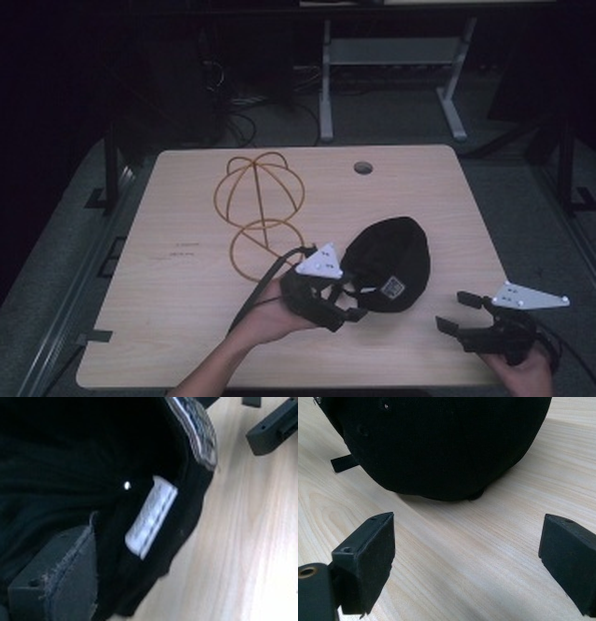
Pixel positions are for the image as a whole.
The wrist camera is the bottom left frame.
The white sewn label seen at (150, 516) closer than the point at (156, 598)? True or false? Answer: True
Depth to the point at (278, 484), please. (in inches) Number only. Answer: 11.3
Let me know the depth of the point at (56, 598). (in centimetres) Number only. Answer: 7.2
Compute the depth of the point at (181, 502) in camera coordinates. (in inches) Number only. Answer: 4.9
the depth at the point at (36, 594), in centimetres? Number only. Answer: 6.9
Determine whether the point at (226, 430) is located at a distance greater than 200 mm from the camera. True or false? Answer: True
